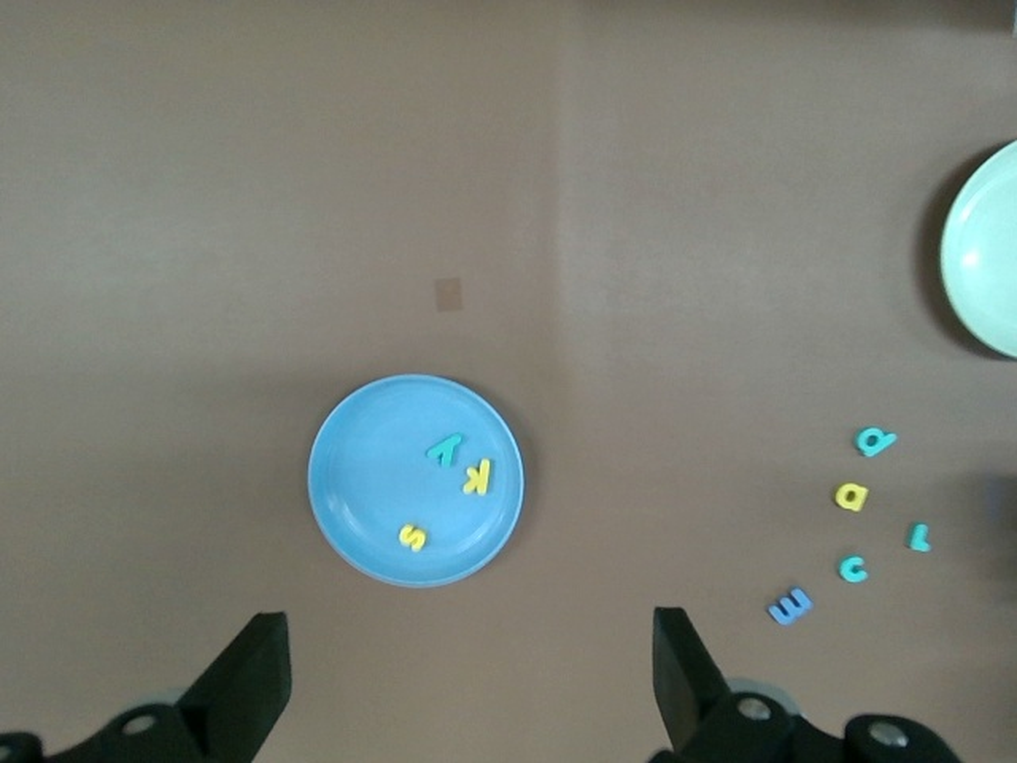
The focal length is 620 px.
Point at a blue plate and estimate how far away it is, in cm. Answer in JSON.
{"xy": [401, 449], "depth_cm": 57.9}
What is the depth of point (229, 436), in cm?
58.7
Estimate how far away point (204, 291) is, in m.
0.57
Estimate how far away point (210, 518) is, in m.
0.60
